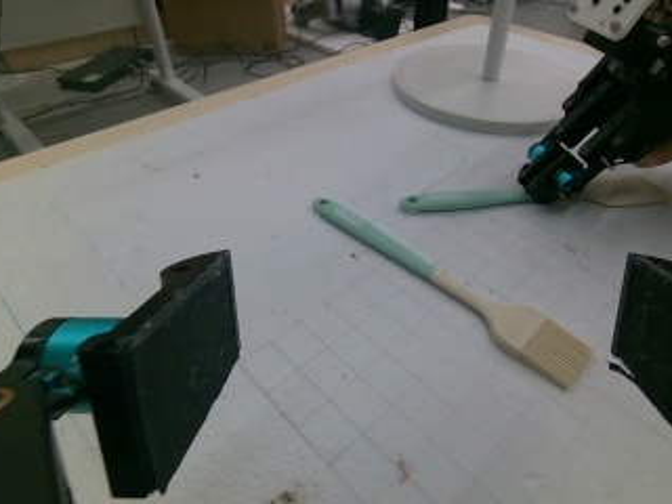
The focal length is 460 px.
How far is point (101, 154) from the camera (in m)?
0.376
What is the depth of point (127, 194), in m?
0.335
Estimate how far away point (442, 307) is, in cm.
26.5
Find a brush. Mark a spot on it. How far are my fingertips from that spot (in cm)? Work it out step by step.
Where the fingertips would meet: at (418, 281), depth: about 11.4 cm
Brush: at (538, 343), depth: about 24.0 cm
Ahead = object depth - fingertip depth = 24.0 - 11.4 = 12.6 cm
Right of the fingertips: about 7.4 cm
Down from the fingertips: about 4.1 cm
Total distance = sqrt(ahead^2 + right^2 + down^2) = sqrt(12.6^2 + 7.4^2 + 4.1^2) = 15.2 cm
